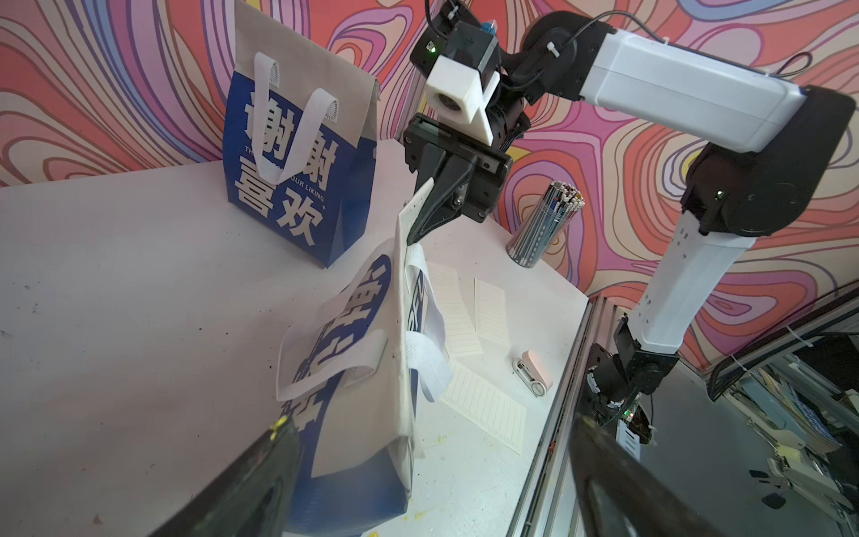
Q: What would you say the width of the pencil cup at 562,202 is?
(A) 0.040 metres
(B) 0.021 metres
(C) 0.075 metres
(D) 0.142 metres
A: C
